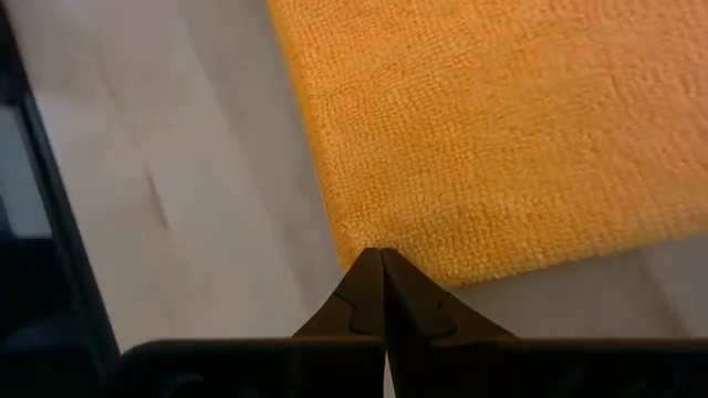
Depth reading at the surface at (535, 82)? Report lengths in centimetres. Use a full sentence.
The camera sees the surface at (535, 82) at a depth of 9.0cm.
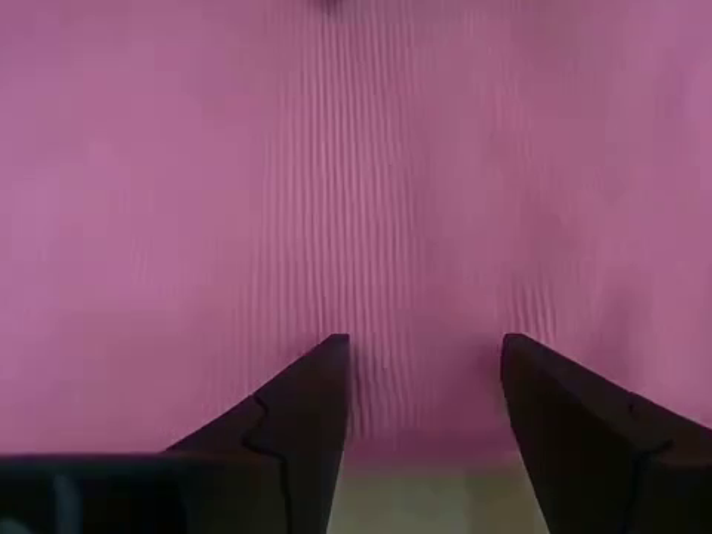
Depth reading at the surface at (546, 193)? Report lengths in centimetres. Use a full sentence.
The camera sees the surface at (546, 193) at a depth of 12.7cm.
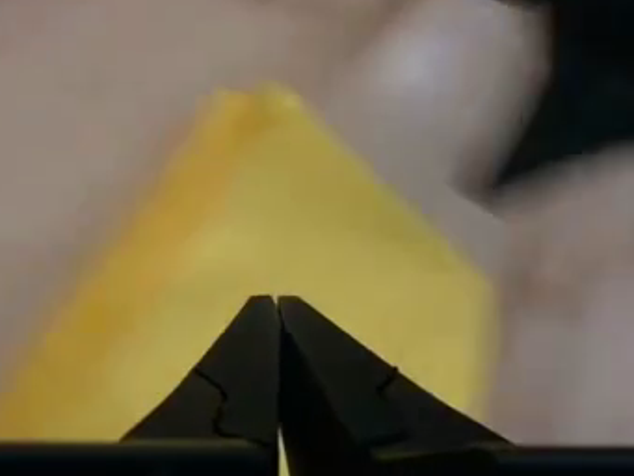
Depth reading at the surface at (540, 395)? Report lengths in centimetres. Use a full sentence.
The camera sees the surface at (540, 395) at a depth of 28.7cm.
